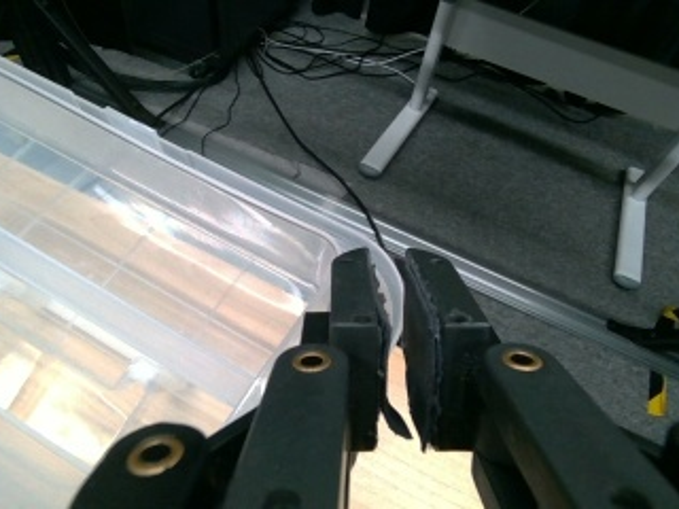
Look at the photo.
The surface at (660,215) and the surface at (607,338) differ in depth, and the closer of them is the surface at (607,338).
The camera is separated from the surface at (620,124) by one hundred sixty-eight centimetres.
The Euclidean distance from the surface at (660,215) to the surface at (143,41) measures one hundred seventy-five centimetres.
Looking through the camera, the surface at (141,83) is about one hundred forty-six centimetres away.
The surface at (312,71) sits one hundred sixty-three centimetres from the camera.
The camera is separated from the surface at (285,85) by one hundred fifty-six centimetres.
